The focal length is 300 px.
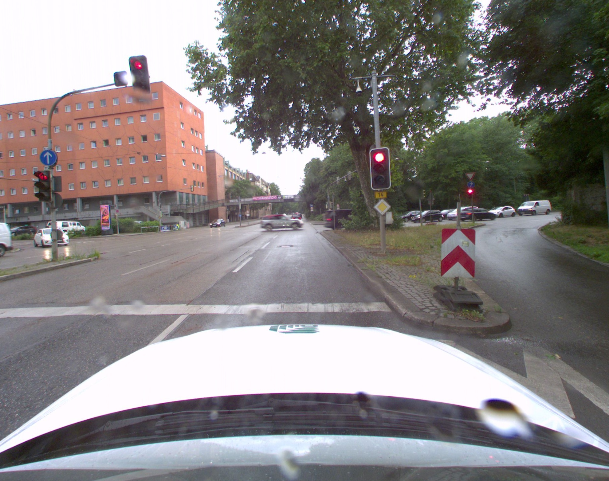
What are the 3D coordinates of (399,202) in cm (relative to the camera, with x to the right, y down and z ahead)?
(1932, -785, 6162)

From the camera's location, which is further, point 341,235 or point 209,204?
point 209,204

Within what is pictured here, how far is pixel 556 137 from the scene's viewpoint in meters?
16.5

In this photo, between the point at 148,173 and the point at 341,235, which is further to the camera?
the point at 148,173

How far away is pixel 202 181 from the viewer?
225 feet

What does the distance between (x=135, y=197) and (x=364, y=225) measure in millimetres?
53241

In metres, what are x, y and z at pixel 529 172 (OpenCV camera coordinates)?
(16.90, -5.15, 22.98)

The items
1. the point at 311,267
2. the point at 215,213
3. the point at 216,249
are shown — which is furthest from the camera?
the point at 215,213

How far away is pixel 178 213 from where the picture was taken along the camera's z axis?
5550 cm

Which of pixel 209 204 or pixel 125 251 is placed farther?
pixel 209 204

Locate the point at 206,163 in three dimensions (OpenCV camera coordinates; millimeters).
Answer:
(-26105, -20163, 75861)

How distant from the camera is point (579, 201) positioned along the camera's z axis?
63.1ft

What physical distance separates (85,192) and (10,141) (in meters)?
20.9

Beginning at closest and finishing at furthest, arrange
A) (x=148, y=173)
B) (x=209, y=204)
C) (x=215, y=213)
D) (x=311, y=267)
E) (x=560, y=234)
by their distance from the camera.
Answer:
(x=311, y=267) → (x=560, y=234) → (x=148, y=173) → (x=209, y=204) → (x=215, y=213)

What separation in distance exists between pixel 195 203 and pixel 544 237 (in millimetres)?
60421

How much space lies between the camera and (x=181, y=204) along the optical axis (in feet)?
180

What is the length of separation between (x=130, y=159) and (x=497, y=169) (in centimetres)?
7322

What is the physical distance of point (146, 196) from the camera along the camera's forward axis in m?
58.3

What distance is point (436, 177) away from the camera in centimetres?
5599

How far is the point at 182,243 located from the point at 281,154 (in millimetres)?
11803

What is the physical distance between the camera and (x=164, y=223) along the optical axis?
52.2 meters

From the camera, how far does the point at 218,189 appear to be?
7736 centimetres

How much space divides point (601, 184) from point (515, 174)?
44540mm
